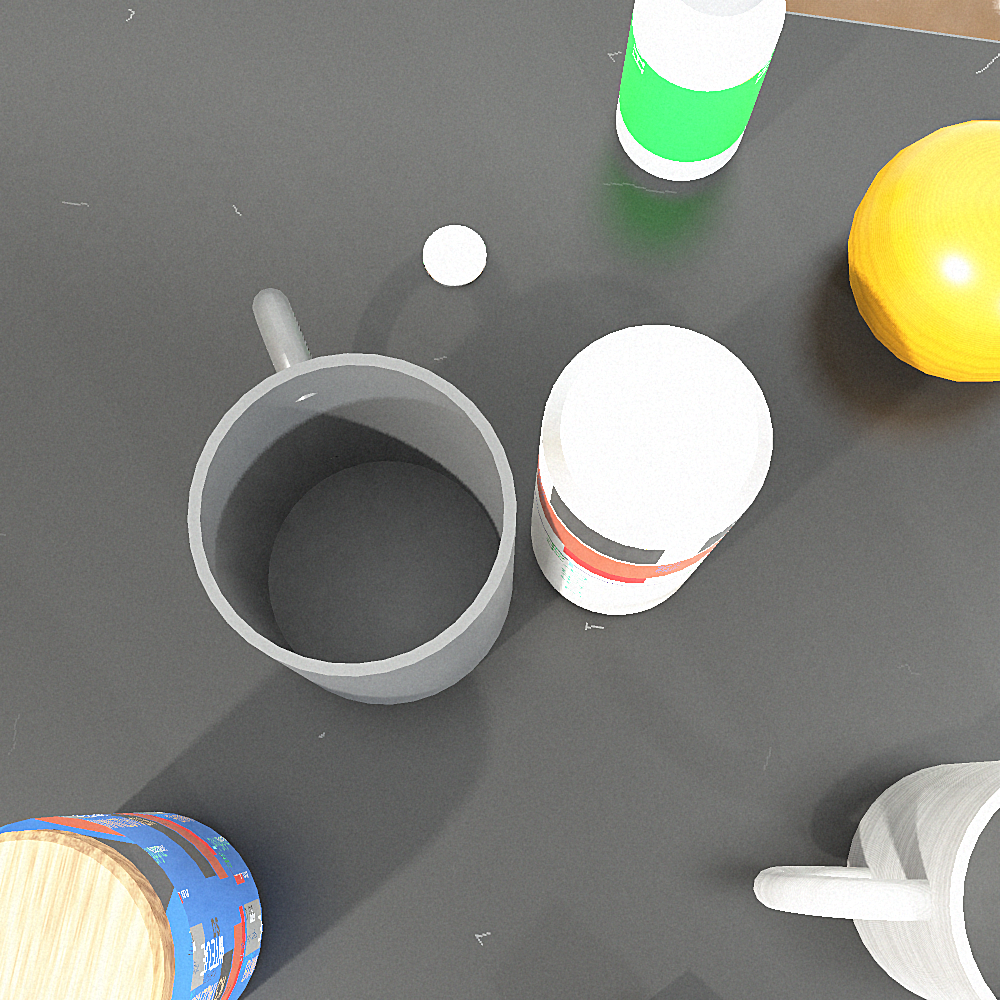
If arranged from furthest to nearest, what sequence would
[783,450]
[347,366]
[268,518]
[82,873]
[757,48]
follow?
[783,450] → [268,518] → [757,48] → [347,366] → [82,873]

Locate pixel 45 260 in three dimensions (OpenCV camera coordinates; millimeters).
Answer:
(-149, -78, 488)

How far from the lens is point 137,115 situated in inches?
19.60

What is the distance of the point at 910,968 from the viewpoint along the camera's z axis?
1.313 ft

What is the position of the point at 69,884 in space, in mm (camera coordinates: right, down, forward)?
(-94, 84, 326)

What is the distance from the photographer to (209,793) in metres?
0.455

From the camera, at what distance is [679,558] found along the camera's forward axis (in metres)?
0.356

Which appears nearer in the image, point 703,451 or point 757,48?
point 703,451

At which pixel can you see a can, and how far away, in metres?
(644, 465), 0.337 metres

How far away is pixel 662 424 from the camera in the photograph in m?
0.339

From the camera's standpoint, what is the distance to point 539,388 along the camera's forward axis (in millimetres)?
479

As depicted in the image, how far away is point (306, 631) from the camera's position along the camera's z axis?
1.510 ft

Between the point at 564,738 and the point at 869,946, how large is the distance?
0.355 feet

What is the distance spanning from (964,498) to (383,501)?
18.4 cm

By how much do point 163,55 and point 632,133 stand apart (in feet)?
0.527

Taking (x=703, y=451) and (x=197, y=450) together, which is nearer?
(x=703, y=451)

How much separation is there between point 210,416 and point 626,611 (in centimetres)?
14.7

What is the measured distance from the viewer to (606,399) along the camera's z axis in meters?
0.340

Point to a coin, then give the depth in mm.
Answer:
(454, 256), 486 mm
